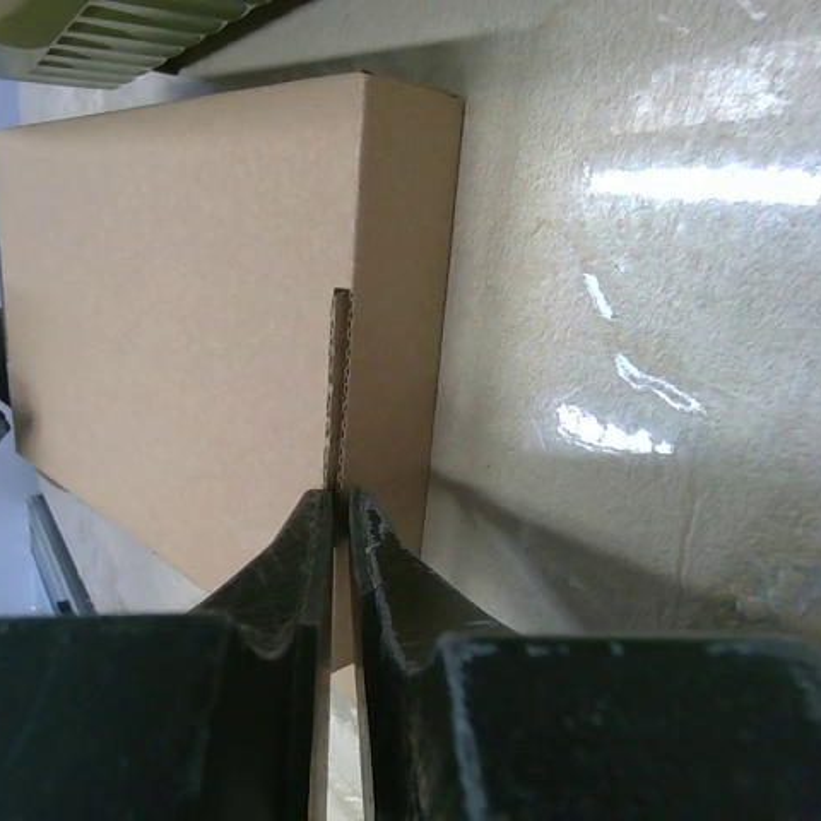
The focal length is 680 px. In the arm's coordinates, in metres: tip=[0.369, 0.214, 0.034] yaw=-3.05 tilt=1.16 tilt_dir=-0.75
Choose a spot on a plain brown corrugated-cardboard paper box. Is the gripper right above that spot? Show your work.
Plain brown corrugated-cardboard paper box: at (187, 243)
Where the gripper would land: (422, 489)
Gap right in the picture ≈ -0.045 m
Gap up in the picture ≈ 0.059 m
Picture right, in the arm's axes = (cos(yaw), sin(yaw)) = (cos(-3.05), sin(-3.05)) = (-0.996, -0.091)
Picture up, in the arm's axes = (-sin(yaw), cos(yaw)) = (0.091, -0.996)
Move = gap right × picture right + gap up × picture up = -0.045 × (-0.996, -0.091) + 0.059 × (0.091, -0.996) = (0.050, -0.055) m
Target = tip + move = (0.369, 0.214) + (0.050, -0.055) = (0.419, 0.159) m
Length of the move = √(0.050² + (-0.055)²) = 0.074 m
Lined up (within 0.02 m)? 0.074 ≥ 0.02, so no
